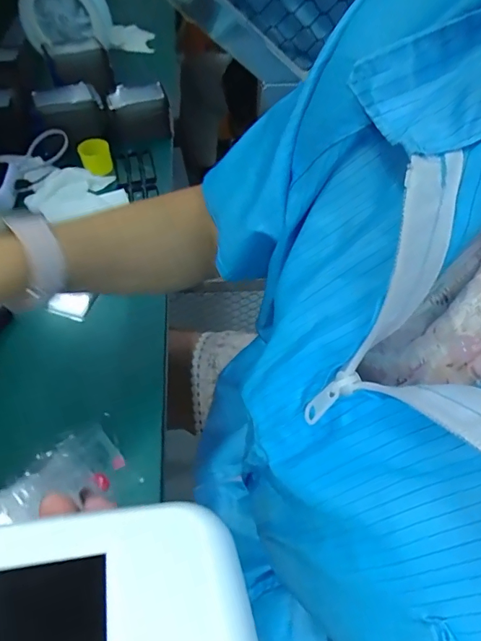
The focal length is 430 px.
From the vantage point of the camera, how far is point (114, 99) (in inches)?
23.18

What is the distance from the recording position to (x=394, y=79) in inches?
7.00

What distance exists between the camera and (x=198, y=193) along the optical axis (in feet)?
1.158

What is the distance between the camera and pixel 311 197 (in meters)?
0.232

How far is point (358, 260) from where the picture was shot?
0.649ft

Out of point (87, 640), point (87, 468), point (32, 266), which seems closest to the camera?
point (87, 640)

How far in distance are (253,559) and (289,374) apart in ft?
0.782

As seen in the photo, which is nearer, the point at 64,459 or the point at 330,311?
the point at 330,311

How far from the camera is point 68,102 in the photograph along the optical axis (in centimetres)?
56.4

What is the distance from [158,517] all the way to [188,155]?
161.3cm

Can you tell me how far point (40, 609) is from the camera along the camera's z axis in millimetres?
155

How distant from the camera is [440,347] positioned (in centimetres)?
16.9

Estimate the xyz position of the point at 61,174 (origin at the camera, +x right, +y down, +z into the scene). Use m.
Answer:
(-0.233, -0.191, 0.555)

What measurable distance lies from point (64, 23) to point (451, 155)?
84.2 centimetres

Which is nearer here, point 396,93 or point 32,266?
point 396,93

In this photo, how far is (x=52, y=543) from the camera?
0.169 metres

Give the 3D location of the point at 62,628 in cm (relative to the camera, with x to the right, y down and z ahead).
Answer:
(-6.4, 11.0, 15.2)

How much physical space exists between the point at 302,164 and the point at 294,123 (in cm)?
2.7

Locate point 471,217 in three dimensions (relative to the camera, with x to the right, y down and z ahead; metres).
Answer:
(0.078, -0.035, 0.145)

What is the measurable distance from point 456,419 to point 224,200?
23.4 cm

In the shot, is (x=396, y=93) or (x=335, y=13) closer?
(x=396, y=93)

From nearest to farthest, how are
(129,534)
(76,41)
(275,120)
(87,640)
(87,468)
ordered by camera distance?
(87,640), (129,534), (275,120), (87,468), (76,41)

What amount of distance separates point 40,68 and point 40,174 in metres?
0.197
